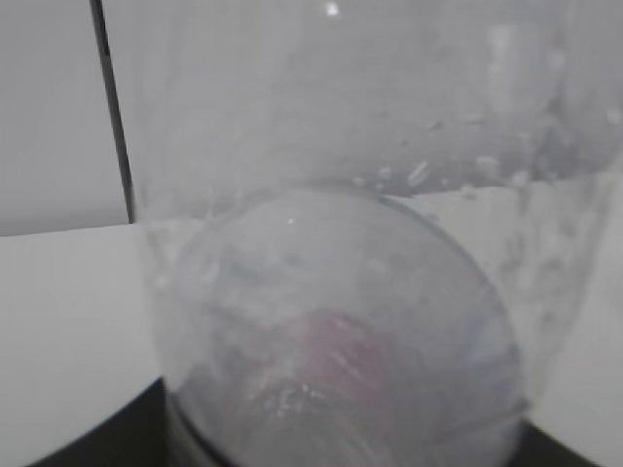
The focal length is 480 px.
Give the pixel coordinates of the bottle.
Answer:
[341, 292]

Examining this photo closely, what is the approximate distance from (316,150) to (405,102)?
9.2 centimetres

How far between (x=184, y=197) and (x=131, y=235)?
60 millimetres

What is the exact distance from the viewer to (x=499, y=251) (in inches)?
14.19

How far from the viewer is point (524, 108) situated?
1.544 feet

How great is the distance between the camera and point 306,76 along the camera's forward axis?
1.314ft

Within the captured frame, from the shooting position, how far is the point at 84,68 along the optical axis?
312 mm

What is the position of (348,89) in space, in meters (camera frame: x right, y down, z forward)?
(0.032, -0.110, 0.414)

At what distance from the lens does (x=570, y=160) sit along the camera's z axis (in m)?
0.496

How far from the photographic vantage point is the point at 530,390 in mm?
226

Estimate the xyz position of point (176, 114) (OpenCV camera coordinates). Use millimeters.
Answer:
(-103, -79, 368)

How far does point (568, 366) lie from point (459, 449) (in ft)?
0.660

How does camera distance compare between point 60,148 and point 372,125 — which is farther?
point 372,125

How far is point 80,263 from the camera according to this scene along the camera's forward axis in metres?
0.303

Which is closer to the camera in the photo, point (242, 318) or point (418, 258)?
point (242, 318)

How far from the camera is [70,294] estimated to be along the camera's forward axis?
27.6 centimetres

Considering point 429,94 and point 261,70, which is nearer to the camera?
point 261,70

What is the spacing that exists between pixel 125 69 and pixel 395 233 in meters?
0.221
